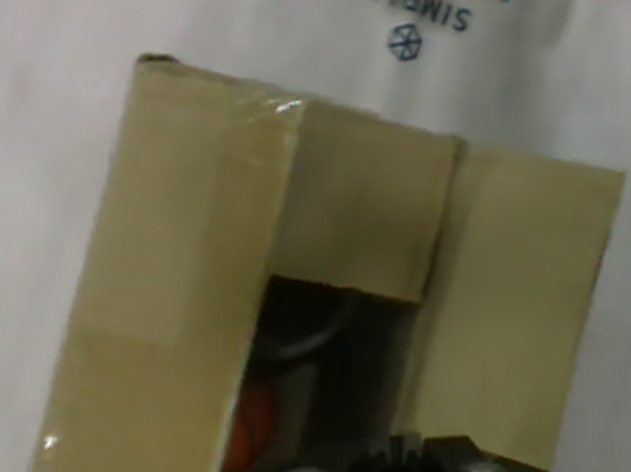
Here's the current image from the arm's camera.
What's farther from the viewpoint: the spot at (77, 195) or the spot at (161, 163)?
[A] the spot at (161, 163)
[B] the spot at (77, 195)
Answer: [B]
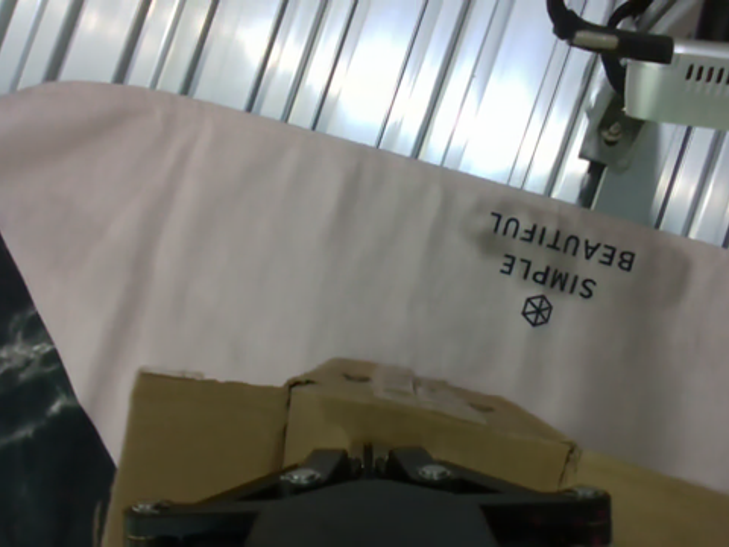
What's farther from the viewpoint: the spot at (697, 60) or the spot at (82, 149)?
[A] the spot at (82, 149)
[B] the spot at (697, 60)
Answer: [A]
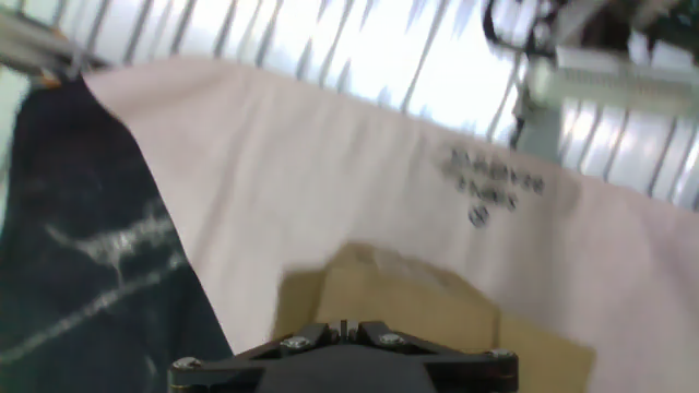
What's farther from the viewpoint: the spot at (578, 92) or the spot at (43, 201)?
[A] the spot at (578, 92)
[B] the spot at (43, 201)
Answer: [B]
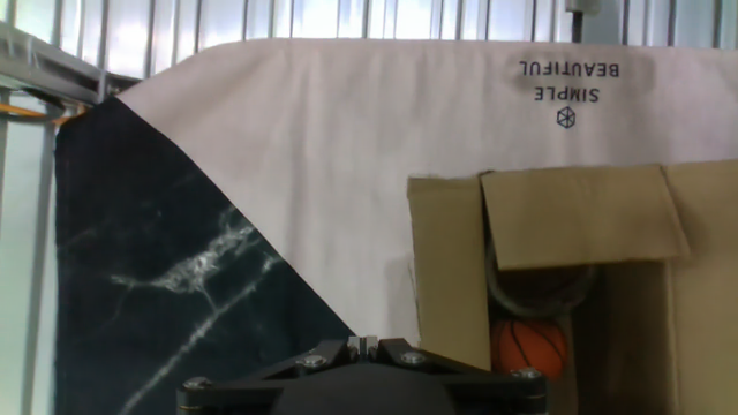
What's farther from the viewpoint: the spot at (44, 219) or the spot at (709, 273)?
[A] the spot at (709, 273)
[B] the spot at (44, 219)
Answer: [B]
